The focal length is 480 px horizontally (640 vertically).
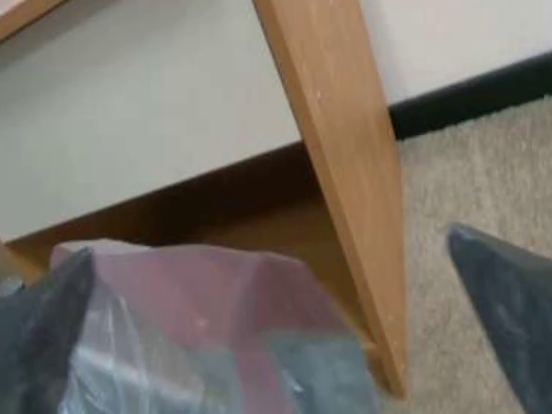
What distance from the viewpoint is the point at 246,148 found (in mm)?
415

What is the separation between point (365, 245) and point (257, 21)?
210 mm

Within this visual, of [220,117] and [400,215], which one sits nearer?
[220,117]

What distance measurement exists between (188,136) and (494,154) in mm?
503

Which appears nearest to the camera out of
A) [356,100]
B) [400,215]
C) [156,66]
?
[156,66]

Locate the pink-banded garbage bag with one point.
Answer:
(206, 385)

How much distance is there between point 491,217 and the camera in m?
0.67

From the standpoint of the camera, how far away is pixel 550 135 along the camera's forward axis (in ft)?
2.33

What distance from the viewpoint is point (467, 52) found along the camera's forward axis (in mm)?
743

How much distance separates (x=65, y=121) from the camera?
42.2 cm

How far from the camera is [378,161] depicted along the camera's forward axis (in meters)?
0.62

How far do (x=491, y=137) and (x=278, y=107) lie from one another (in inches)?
19.04

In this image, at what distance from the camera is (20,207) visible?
0.49m

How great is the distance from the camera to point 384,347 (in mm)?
521

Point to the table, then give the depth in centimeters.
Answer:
(104, 98), 40.5 centimeters

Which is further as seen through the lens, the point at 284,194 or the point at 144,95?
the point at 284,194

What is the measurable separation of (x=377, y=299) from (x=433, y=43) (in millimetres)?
373

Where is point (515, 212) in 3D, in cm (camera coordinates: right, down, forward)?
(31.1, 0.6, 65.9)

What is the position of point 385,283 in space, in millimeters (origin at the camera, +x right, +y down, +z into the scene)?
(119, 63, 547)
